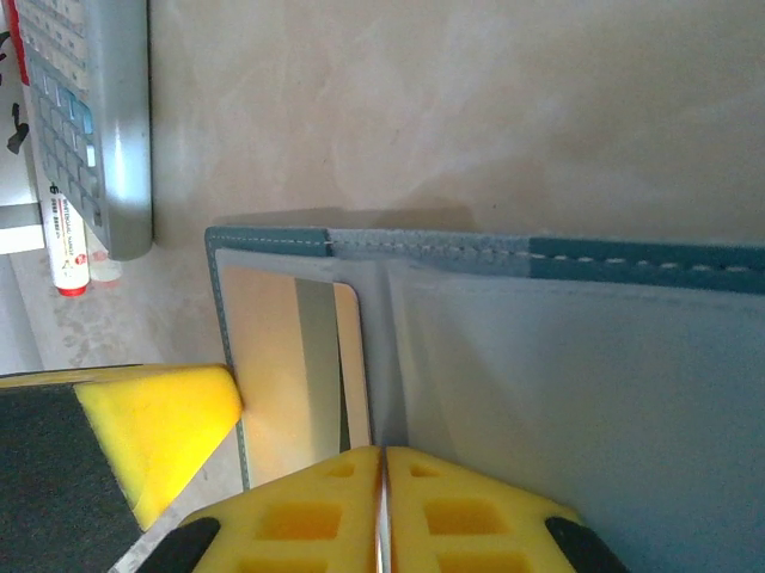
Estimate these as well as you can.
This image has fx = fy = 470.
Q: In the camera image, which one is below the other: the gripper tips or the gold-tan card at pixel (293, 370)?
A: the gripper tips
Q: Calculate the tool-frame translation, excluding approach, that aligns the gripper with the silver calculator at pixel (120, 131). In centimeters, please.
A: left by 8 cm / up by 5 cm
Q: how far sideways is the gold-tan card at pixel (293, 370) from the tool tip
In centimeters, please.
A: left by 2 cm
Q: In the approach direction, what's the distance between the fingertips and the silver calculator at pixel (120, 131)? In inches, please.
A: approximately 3 in
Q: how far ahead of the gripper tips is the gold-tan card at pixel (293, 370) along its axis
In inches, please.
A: approximately 1 in
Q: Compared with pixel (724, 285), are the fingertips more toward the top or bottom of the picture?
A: bottom
